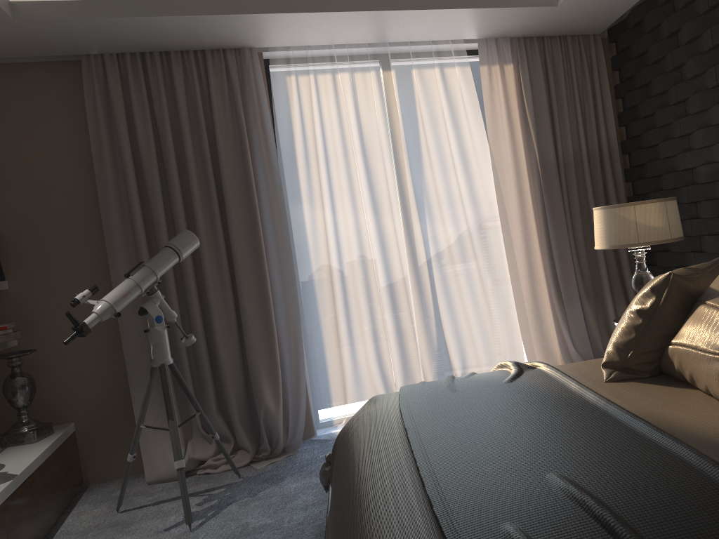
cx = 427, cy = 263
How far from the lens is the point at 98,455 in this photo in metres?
3.68

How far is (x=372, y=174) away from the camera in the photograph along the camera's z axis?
13.3 ft

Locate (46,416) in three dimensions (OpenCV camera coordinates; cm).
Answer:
(-222, 89, 360)

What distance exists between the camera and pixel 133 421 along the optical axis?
3.73m

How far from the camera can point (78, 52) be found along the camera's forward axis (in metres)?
3.53

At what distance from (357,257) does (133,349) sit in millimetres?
1437

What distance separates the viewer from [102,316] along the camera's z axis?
112 inches

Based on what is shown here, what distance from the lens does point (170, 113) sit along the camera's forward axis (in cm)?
372

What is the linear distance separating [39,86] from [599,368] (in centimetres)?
346

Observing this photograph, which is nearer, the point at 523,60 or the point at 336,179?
the point at 336,179

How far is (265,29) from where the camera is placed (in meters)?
3.54

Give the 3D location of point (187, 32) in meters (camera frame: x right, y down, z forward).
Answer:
(-1.33, -1.29, 3.44)

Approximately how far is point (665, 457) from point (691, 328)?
0.61 metres

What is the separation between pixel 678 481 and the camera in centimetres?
127

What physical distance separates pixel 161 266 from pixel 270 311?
0.79 meters

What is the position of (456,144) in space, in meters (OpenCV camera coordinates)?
(0.20, -0.82, 4.28)

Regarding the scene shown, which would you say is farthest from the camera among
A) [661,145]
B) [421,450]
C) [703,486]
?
[661,145]

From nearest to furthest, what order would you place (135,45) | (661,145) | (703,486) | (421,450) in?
1. (703,486)
2. (421,450)
3. (135,45)
4. (661,145)

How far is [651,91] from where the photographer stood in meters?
3.96

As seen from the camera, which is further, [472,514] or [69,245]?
[69,245]

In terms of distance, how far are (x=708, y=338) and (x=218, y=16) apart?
2868 mm

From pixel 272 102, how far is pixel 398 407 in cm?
238

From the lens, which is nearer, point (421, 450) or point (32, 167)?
point (421, 450)
